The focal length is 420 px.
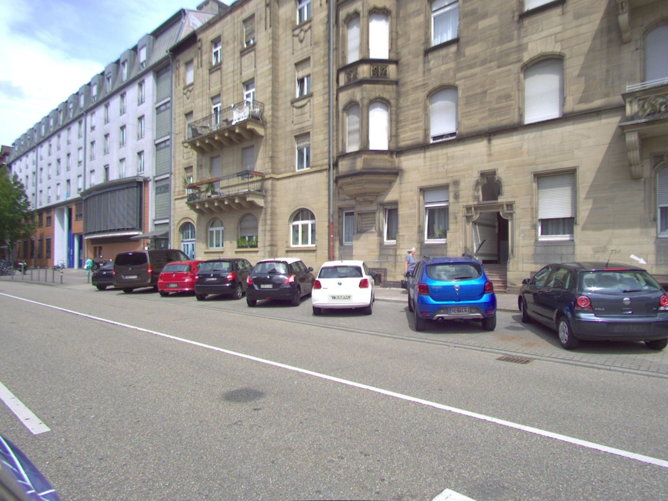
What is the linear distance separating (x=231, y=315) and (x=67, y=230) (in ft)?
144

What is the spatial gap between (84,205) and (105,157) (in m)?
5.62

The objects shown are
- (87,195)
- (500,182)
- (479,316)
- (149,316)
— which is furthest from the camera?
(87,195)

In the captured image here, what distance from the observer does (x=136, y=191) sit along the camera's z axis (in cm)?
3277

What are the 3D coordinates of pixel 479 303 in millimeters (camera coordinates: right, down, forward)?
(2964, 1041, 8397)

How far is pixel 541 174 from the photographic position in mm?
13132

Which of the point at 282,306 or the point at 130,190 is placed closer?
the point at 282,306

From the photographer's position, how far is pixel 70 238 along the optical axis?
4780cm

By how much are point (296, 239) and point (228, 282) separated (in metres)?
6.85

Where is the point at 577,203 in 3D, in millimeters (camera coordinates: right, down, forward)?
(7392, -1400, 12469)

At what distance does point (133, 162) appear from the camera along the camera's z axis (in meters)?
34.3

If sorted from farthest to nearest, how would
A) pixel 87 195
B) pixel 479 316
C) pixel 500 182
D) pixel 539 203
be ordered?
pixel 87 195 → pixel 500 182 → pixel 539 203 → pixel 479 316

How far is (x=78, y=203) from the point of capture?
43306mm

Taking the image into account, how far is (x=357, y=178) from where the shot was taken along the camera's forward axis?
16.8m

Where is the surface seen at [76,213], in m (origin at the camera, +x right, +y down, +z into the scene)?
(-26.90, -3.72, 44.14)

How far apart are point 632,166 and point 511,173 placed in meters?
3.40

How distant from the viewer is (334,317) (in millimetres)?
11329

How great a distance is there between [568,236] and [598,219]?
1.01 metres

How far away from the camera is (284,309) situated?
13.0 metres

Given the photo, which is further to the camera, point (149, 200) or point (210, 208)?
point (149, 200)

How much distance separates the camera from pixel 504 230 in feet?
55.1

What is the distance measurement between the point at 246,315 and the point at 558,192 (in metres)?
10.3

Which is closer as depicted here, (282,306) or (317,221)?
(282,306)
